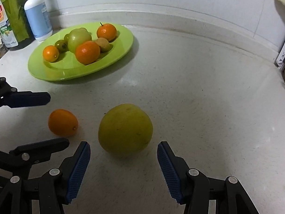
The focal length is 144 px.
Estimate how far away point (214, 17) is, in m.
0.265
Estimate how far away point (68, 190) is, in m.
0.065
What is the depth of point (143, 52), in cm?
25.8
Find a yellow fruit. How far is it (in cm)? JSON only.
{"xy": [125, 128], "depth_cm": 11.7}
